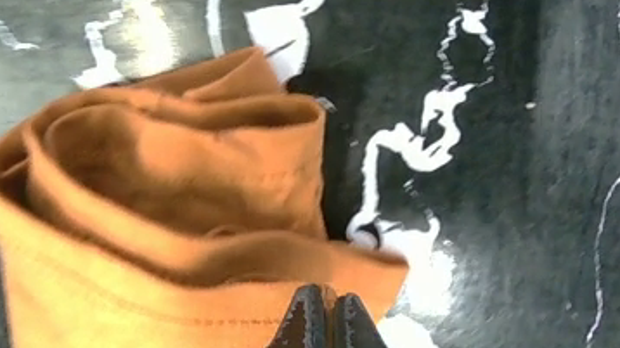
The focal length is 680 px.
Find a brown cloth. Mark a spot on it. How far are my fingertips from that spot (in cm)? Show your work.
Where the fingertips would meet: at (331, 308), depth ≈ 14.9 cm
Brown cloth: at (156, 222), depth ≈ 14.4 cm
Forward = object depth − fingertip depth = 14.4 − 14.9 = -0.5 cm
Right of the fingertips ≈ -3.7 cm
Down from the fingertips ≈ -1.9 cm
Distance = √(forward² + right² + down²) = √((-0.5)² + (-3.7)² + (-1.9)²) = 4.2 cm
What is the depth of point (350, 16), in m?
0.16
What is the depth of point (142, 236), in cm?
14.3
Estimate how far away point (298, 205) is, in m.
0.16
